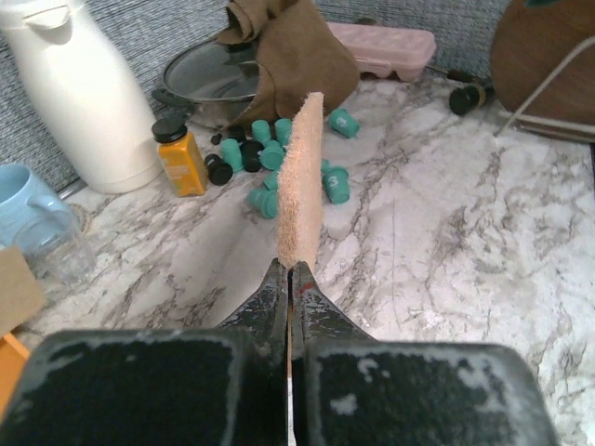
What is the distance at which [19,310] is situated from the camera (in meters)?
0.324

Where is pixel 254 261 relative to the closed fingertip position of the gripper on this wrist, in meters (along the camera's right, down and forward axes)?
(-0.044, 0.026, 0.279)

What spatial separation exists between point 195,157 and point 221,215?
8.5 centimetres

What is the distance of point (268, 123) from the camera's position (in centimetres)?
55.5

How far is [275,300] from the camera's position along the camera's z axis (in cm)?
10.0

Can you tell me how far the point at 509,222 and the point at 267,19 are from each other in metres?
0.455

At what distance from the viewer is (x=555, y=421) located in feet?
0.944

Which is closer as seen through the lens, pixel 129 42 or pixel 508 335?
pixel 508 335

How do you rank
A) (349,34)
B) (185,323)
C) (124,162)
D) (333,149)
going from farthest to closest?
(349,34) → (333,149) → (124,162) → (185,323)

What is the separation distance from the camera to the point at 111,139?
481mm

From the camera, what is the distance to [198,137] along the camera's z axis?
61.8 cm

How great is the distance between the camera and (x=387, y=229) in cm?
43.9

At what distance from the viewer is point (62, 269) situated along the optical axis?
427mm

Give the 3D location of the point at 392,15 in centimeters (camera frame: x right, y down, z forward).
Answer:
(19.5, -42.6, 73.6)

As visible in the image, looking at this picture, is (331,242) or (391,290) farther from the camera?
(331,242)

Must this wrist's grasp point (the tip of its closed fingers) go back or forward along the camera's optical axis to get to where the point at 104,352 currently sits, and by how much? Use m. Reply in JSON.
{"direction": "back", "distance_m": 0.116}

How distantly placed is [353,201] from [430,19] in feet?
1.521

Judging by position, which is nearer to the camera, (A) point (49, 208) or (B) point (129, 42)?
(A) point (49, 208)

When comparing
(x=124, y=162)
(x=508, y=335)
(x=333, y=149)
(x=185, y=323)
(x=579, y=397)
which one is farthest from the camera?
(x=333, y=149)

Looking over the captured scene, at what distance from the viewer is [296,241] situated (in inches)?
5.19

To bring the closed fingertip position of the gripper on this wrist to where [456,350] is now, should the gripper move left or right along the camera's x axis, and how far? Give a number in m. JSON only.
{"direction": "right", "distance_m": 0.021}

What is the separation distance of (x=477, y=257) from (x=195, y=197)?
370 mm

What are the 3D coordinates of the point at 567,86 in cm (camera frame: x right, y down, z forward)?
(34.5, -17.5, 45.9)

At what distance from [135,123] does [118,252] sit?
177 millimetres

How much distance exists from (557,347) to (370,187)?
0.884 feet

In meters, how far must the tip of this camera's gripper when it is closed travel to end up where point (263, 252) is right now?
0.290

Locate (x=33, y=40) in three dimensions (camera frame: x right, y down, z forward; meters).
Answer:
(-0.284, -0.199, 0.389)
